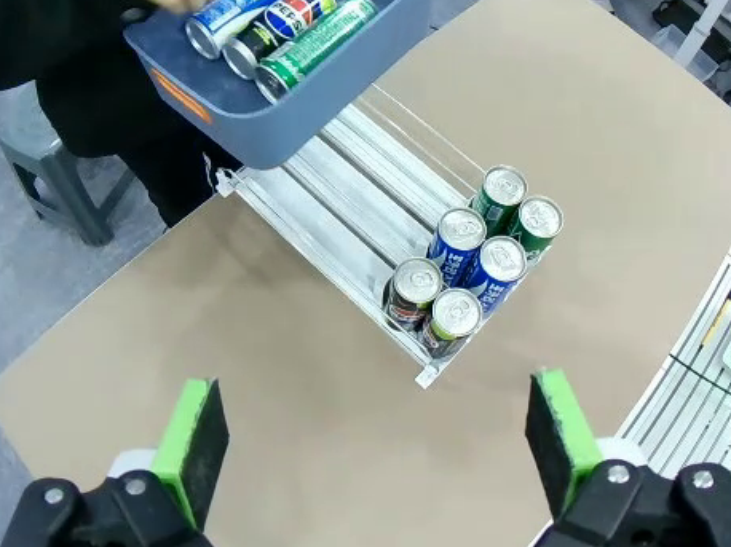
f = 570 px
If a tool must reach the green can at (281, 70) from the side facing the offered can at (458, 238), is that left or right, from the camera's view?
Right
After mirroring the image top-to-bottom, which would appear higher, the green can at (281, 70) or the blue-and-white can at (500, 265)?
The blue-and-white can
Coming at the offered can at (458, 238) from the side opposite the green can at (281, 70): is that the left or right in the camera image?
Right
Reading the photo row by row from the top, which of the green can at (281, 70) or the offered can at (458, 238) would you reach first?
The green can
